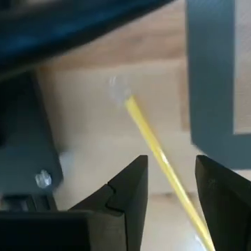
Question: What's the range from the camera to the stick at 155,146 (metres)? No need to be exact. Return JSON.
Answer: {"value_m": 0.15}

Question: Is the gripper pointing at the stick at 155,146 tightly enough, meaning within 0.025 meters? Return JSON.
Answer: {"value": true}

